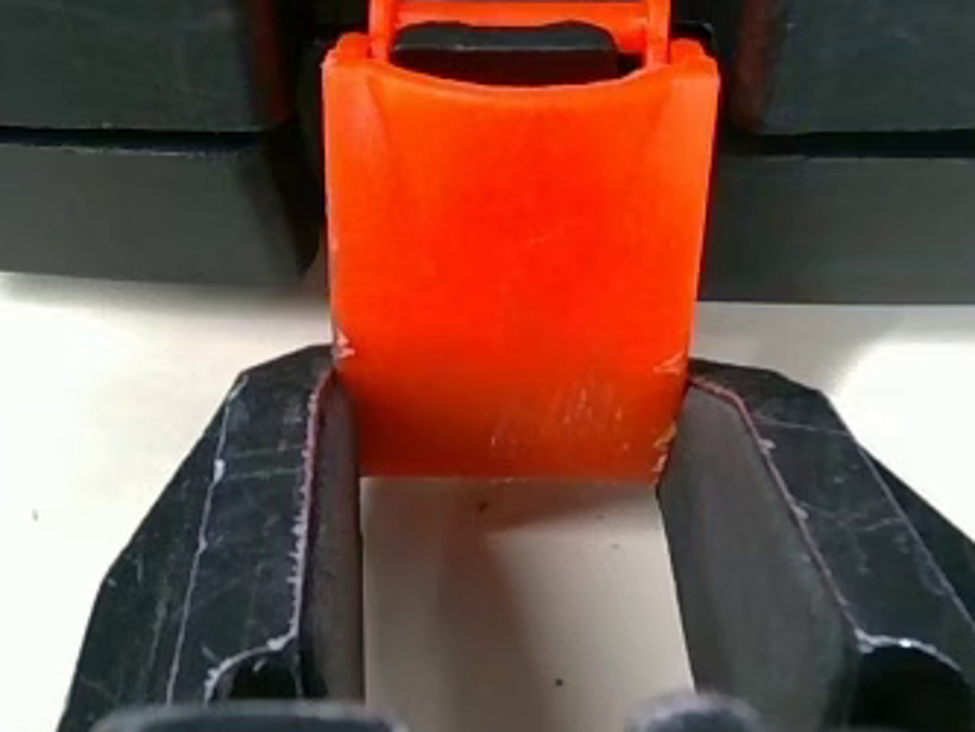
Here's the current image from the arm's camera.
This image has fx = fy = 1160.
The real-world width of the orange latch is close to 0.028 m.
